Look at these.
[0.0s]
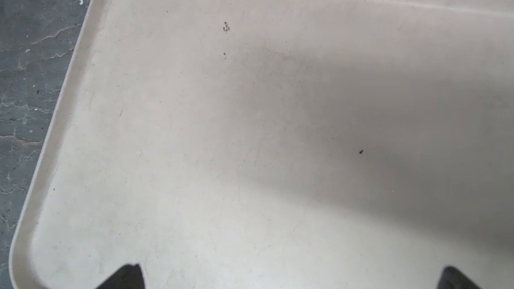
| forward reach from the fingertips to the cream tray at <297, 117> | 13.3 cm |
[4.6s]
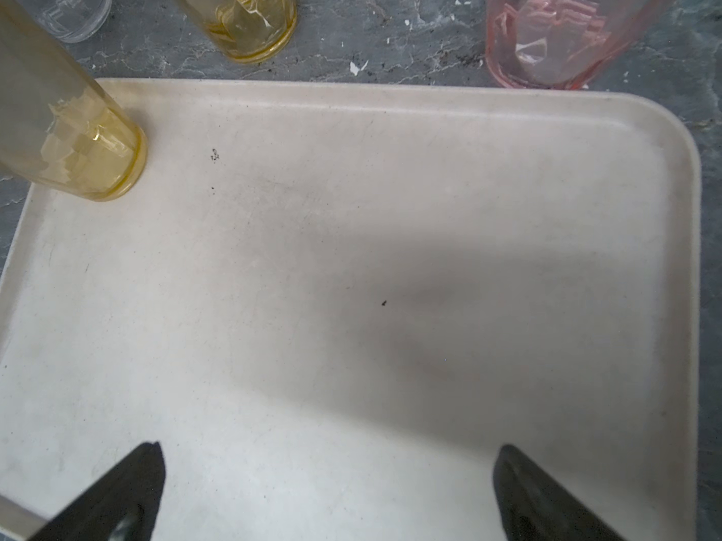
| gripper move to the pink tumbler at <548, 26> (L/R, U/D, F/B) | right: 9.3 cm, then up: 10.6 cm, then forward: 10.6 cm |
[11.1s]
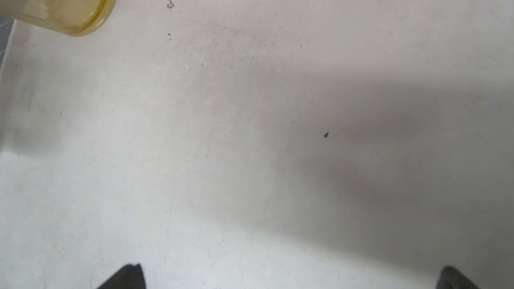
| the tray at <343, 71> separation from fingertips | 11.2 cm |
